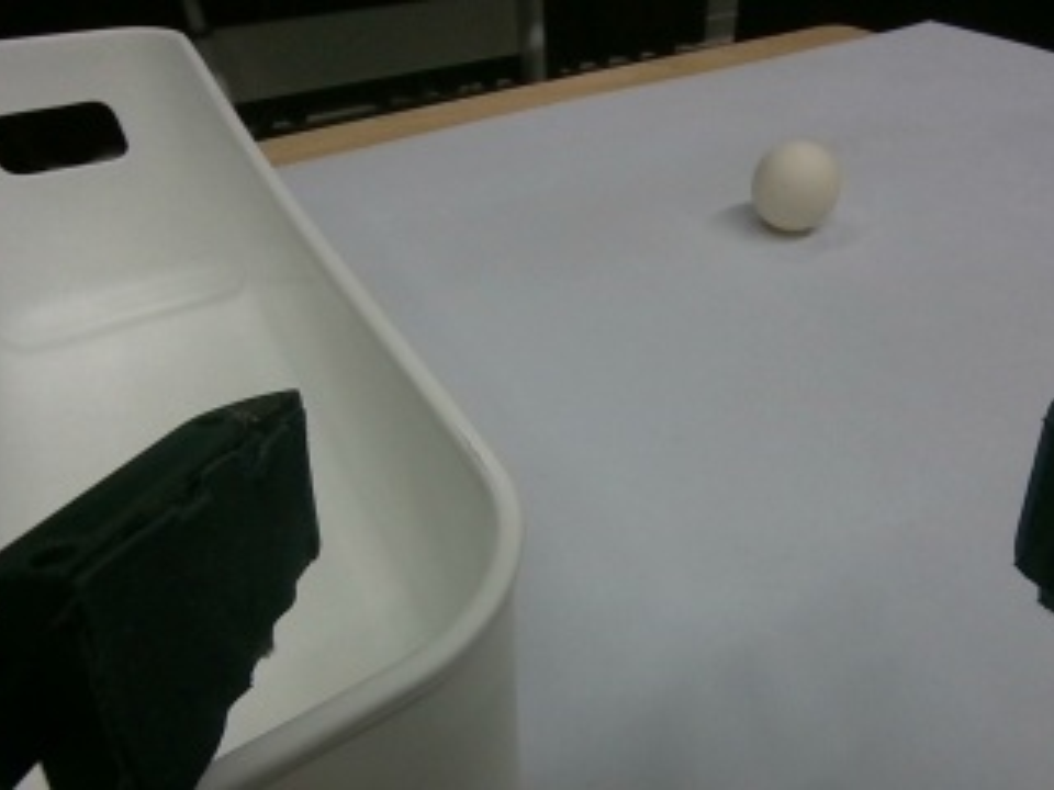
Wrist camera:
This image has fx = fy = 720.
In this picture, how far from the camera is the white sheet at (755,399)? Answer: Around 24.8 cm.
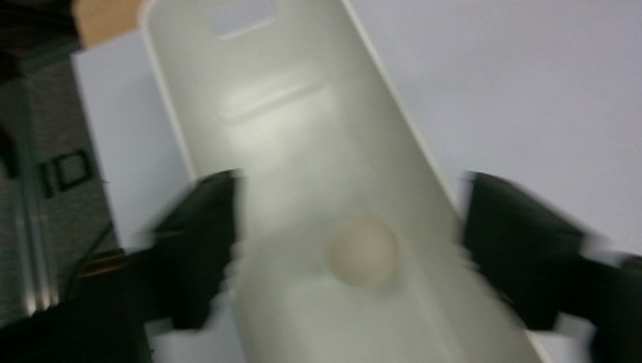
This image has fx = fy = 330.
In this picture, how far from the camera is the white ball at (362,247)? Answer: Around 21.6 cm.
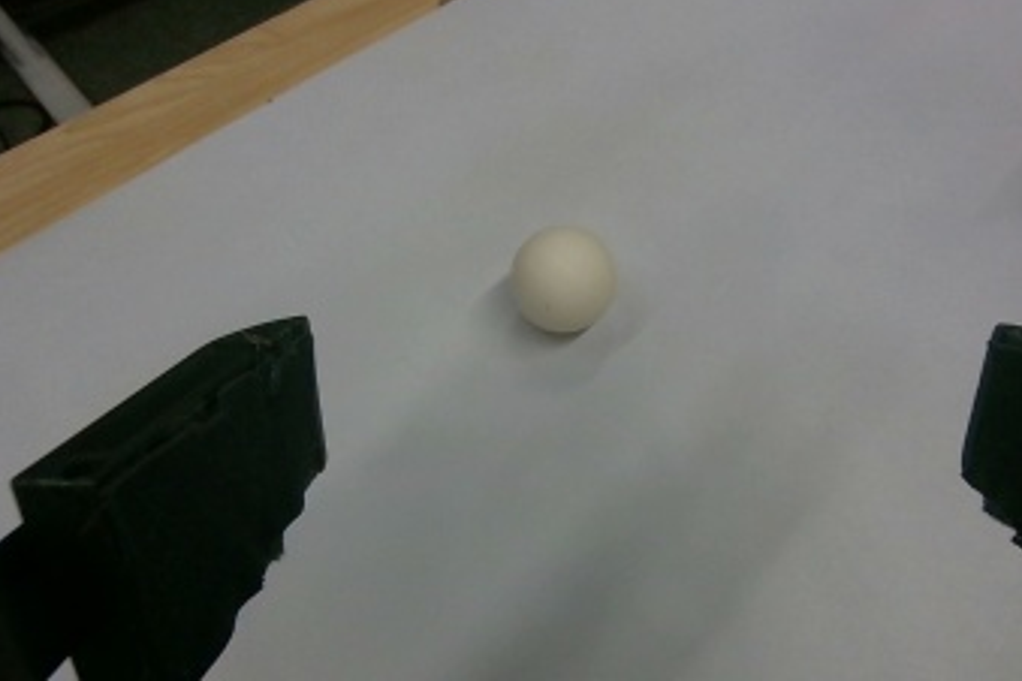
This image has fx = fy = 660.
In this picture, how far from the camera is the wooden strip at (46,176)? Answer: Around 34.1 cm.
